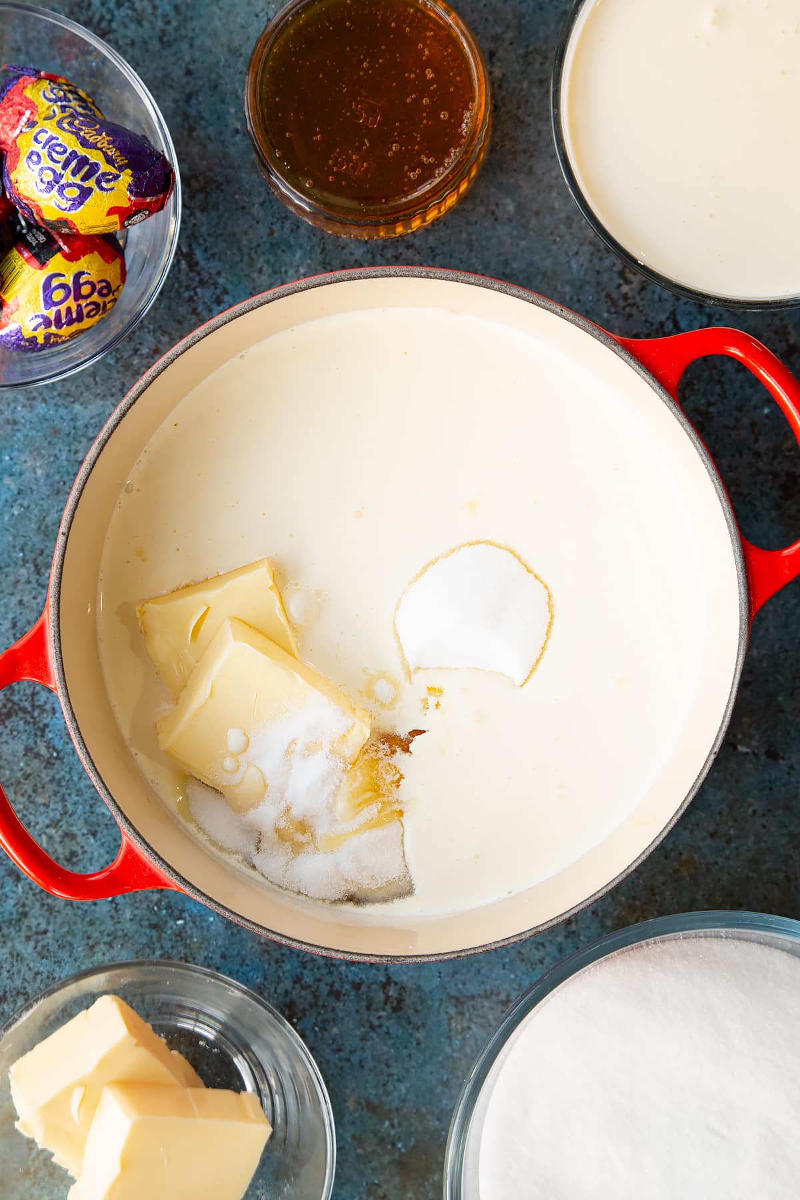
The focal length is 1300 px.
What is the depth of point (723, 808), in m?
0.501
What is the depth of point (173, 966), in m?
0.486
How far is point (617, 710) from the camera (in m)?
0.490
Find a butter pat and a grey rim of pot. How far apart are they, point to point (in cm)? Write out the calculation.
Butter pat: at (261, 723), depth ≈ 47.0 cm
Grey rim of pot: at (269, 300), depth ≈ 45.1 cm
Offset across the image ≈ 14.9 cm
Depth offset = 47.0 − 45.1 = 1.9 cm
Straight-line distance = √(offset across the image² + depth offset²) = √(14.9² + 1.9²) = 15.0 cm
